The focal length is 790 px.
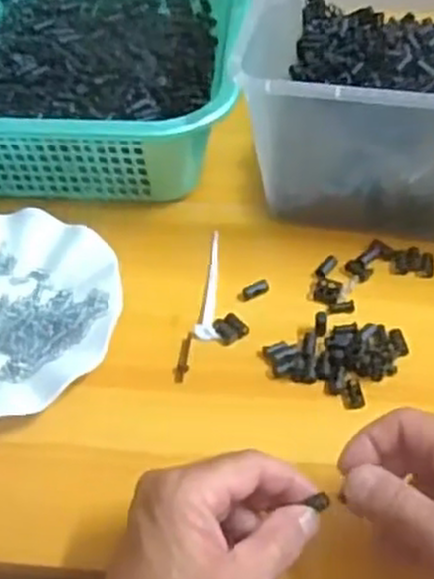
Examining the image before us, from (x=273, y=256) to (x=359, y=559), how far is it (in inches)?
8.86

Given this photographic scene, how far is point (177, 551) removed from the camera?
0.37 metres

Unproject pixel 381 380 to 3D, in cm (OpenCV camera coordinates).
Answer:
(10.6, 5.9, 51.5)

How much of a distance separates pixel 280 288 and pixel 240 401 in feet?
0.31

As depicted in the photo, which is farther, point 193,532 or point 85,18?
point 85,18

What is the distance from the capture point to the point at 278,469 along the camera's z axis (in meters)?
0.41

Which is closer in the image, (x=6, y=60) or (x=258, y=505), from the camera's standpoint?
(x=258, y=505)

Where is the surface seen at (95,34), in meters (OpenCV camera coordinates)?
(-0.119, -0.249, 0.761)

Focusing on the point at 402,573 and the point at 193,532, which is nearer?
the point at 193,532

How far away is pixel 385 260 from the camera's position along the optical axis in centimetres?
58.2

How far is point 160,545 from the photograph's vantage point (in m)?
0.37

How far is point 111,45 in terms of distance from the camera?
74.0 cm

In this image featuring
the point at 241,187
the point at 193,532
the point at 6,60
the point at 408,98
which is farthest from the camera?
the point at 6,60

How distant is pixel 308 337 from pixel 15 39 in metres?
0.45

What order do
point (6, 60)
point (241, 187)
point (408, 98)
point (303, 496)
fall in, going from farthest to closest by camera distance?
point (6, 60), point (241, 187), point (408, 98), point (303, 496)

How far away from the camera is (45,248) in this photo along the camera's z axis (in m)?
0.58

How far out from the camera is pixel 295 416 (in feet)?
1.66

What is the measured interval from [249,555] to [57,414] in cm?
17.4

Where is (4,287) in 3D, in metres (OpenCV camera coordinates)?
(-0.156, -0.001, 0.570)

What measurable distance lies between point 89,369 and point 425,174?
270mm

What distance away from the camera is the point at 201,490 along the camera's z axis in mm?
385

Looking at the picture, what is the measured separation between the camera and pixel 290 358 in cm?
52.0

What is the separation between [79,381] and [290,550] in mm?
187
